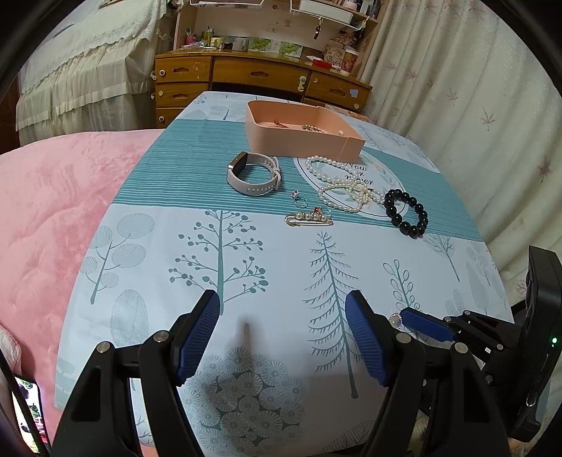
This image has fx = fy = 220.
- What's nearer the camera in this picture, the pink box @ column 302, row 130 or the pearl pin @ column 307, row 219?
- The pearl pin.
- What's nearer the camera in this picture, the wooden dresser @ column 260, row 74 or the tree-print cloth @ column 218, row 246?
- The tree-print cloth.
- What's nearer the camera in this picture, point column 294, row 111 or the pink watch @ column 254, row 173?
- The pink watch @ column 254, row 173.
